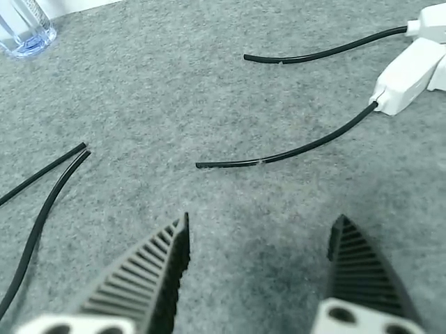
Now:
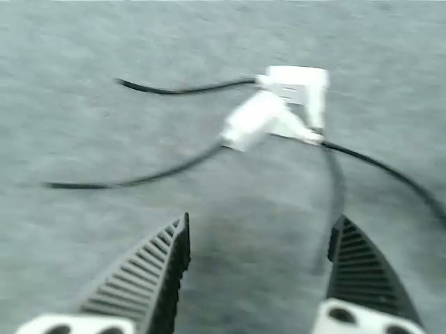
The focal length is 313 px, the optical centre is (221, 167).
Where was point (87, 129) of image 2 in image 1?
[221, 108]
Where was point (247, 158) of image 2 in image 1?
[403, 121]
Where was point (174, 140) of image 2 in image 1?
[311, 110]
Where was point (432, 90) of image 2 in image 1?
out of view
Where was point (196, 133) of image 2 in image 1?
[334, 100]
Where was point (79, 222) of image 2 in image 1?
[230, 199]
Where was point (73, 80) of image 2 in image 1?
[200, 62]
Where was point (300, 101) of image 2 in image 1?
out of view
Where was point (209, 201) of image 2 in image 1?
[363, 173]
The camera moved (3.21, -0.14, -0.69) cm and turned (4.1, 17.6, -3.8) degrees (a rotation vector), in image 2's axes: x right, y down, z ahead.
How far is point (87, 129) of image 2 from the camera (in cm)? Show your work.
Same point in image 1: (221, 108)
Lens distortion: small
Without the rotation = (221, 108) rotated by (-4.1, -17.6, 3.8) degrees = (126, 126)
Disparity in x = 126 - 87 = 39 px
Pixels from centre = 126 - 221 = -95 px
Depth = (focal length × move right - pixels from centre × move ahead) / disparity = (313 × 3.21 - (-95) × (-0.69)) / 39 = (1004.73 - 65.55) / 39 = 939.18 / 39 = 24.1 cm
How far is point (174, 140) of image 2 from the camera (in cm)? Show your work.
Same point in image 1: (311, 110)
Lens distortion: small
Without the rotation = (311, 110) rotated by (-4.1, -17.6, 3.8) degrees = (215, 137)
Disparity in x = 215 - 174 = 41 px
Pixels from centre = 215 - 221 = -6 px
Depth = (focal length × move right - pixels from centre × move ahead) / disparity = (313 × 3.21 - (-6) × (-0.69)) / 41 = (1004.73 - 4.14) / 41 = 1000.59 / 41 = 24.4 cm
